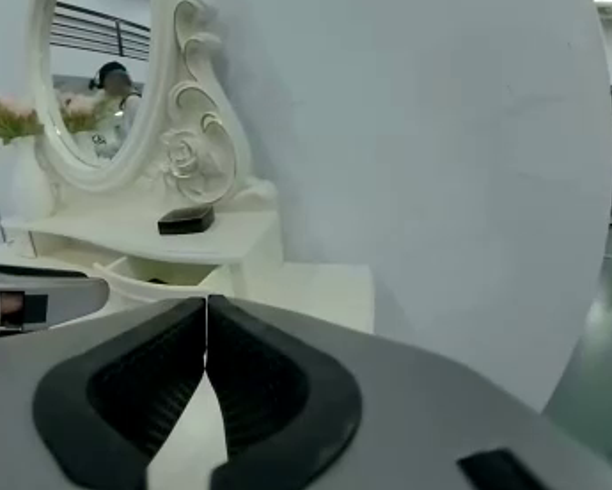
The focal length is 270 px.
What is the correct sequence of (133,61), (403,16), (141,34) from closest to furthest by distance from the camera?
(403,16)
(141,34)
(133,61)

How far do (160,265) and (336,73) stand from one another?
0.346 metres

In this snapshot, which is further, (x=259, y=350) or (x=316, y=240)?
(x=316, y=240)

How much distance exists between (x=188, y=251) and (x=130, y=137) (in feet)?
0.826

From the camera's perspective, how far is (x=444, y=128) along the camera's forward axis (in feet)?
1.116

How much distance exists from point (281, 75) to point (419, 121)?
201mm

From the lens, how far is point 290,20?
302 millimetres

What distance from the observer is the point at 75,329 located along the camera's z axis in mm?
66

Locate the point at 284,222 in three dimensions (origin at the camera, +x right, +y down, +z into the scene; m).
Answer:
(-0.032, -0.033, 0.421)

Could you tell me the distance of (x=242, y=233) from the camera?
0.309 metres

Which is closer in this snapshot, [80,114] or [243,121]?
[243,121]

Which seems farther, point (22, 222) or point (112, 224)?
point (22, 222)

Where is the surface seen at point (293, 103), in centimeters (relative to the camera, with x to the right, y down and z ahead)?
(-0.8, -19.7, 35.3)

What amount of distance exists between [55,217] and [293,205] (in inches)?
20.32

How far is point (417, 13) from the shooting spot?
28.1cm

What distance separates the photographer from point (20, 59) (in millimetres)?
383

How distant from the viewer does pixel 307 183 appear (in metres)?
0.397

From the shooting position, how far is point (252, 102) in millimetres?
359

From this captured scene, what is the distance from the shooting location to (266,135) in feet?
1.235

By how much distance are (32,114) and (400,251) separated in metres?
0.799

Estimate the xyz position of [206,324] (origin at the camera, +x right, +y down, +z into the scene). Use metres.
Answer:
(-0.038, 0.033, 0.106)

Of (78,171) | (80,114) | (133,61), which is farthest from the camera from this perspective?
(80,114)

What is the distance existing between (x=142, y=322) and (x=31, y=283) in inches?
4.77
